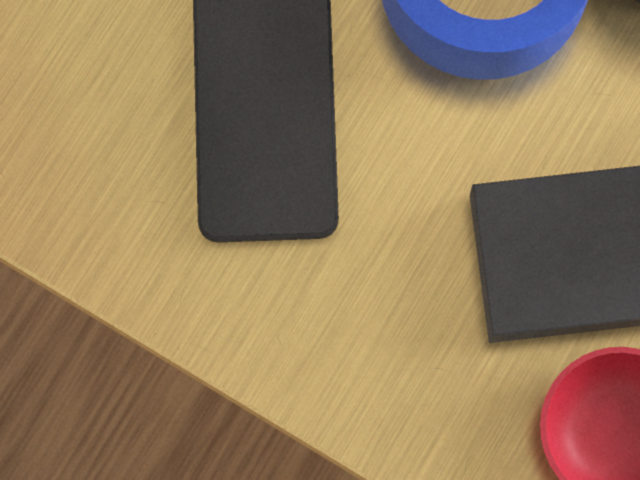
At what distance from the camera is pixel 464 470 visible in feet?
3.050

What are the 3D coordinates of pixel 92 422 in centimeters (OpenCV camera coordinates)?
(-19.4, 15.5, 158.4)

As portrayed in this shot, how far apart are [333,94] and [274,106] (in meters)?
0.031

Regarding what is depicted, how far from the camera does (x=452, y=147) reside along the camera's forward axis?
963 millimetres

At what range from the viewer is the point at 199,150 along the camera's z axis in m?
0.956

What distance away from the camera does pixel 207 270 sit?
3.122ft

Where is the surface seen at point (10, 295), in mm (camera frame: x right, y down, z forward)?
(-267, 48, 1607)

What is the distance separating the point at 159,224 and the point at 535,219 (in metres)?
0.192

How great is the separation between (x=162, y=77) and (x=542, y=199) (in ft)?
0.683

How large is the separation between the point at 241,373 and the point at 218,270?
0.178ft

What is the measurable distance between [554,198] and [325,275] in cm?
12.2

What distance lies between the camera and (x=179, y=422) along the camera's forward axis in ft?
5.194

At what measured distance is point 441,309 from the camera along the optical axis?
0.946 meters

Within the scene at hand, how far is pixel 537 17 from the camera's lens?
36.46 inches

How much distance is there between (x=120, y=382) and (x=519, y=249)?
726 millimetres

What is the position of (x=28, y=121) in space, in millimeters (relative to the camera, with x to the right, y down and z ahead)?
(-152, -62, 968)

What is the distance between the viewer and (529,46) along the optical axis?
0.924 metres

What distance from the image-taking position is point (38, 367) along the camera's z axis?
62.76 inches
